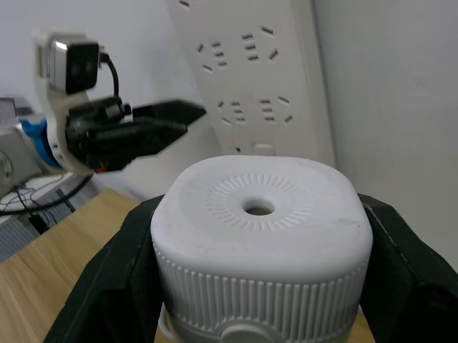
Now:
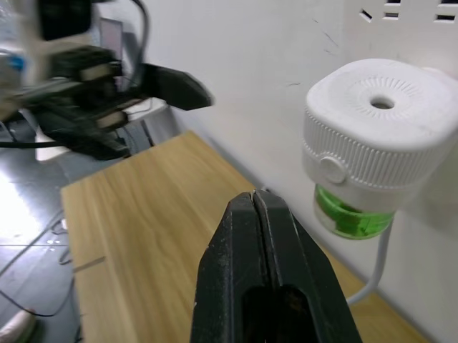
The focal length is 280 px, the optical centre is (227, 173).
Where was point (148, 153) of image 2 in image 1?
[67, 221]
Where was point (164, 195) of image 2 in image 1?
hidden
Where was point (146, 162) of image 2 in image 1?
[65, 230]
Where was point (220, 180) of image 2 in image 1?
hidden
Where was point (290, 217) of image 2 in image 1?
on the gripper
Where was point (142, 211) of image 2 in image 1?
[68, 281]
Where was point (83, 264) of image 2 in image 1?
out of view
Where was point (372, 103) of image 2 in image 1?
moved
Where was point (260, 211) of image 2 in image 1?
on the gripper
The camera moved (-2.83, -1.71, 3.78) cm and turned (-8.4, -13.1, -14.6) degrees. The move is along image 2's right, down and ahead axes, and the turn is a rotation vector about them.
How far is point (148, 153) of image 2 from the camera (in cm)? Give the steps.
Match in image 1: (67, 221)
Lens distortion: small
Corrected for the turn = (67, 221) rotated by (8.4, 13.1, 14.6) degrees = (142, 147)
Shift in x = 142 - 148 = -6 px, too small to triangulate
Depth ≈ 60.9 cm
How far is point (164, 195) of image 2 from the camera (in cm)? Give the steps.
Match in image 1: hidden, so can't triangulate
Depth ≈ 49.9 cm
